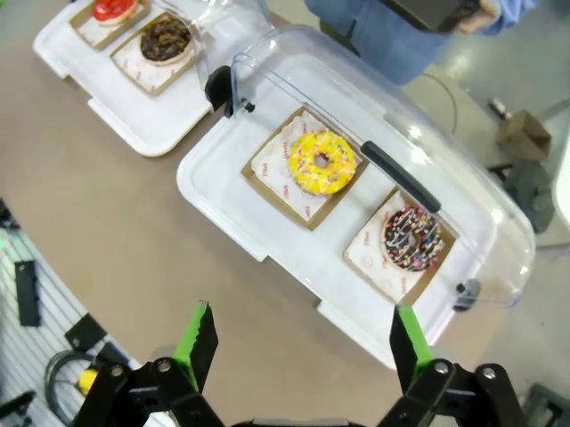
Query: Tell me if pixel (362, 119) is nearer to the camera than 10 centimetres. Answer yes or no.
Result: No
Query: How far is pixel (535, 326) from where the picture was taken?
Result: 122.3 centimetres
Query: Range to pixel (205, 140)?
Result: 44.1 centimetres
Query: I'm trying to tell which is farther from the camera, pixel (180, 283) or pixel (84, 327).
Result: Pixel (84, 327)
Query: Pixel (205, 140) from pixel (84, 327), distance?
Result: 44.9 centimetres
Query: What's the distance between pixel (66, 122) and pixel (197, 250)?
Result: 33.6 centimetres
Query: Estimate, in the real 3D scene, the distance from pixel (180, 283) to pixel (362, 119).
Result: 32.7 centimetres
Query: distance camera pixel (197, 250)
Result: 44.7 centimetres
